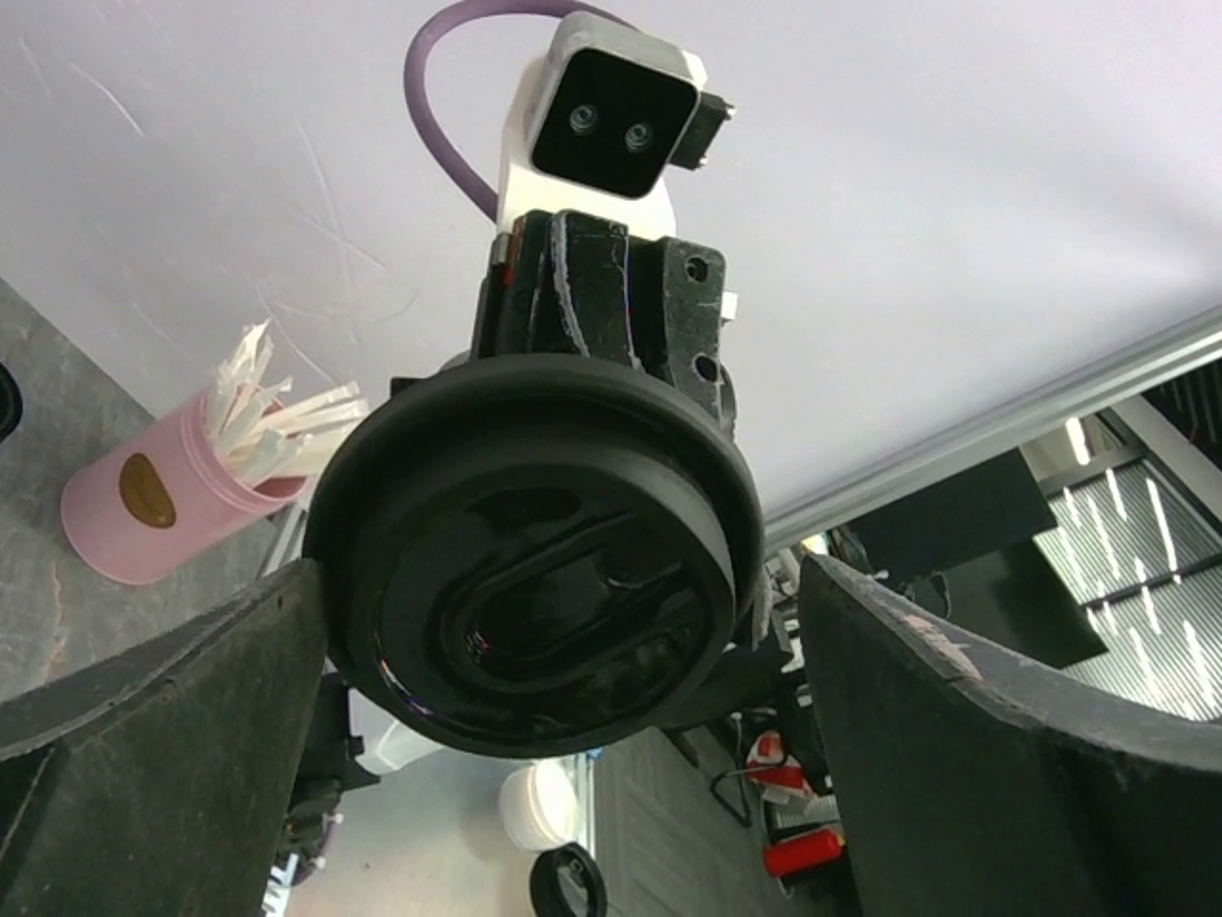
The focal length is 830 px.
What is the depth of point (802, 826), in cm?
406.0
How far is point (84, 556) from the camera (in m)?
0.62
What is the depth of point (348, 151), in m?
0.66
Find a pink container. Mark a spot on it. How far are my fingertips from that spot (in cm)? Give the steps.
Where the fingertips would meet: at (558, 565), depth ≈ 14.9 cm
Pink container: at (153, 505), depth ≈ 59.1 cm
Ahead = object depth − fingertip depth = 59.1 − 14.9 = 44.2 cm
Right of the fingertips ≈ -29.7 cm
Down from the fingertips ≈ 1.3 cm
Distance = √(ahead² + right² + down²) = √(44.2² + (-29.7)² + 1.3²) = 53.3 cm
